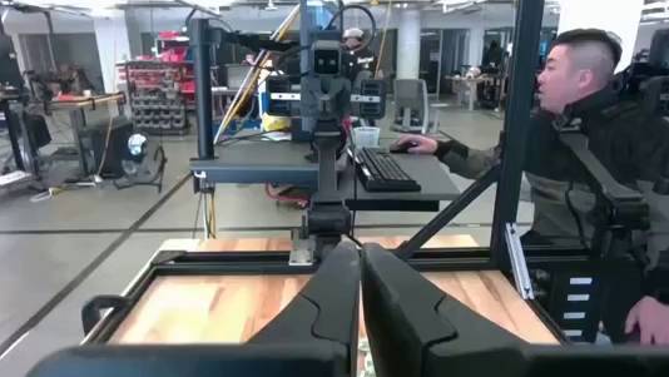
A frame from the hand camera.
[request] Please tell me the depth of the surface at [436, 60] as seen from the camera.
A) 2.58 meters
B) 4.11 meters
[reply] B
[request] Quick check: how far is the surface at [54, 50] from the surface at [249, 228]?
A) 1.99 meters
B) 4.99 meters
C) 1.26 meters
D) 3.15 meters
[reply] D
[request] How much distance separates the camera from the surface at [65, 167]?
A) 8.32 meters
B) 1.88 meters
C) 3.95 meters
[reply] C
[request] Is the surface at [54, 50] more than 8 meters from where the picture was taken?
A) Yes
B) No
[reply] B
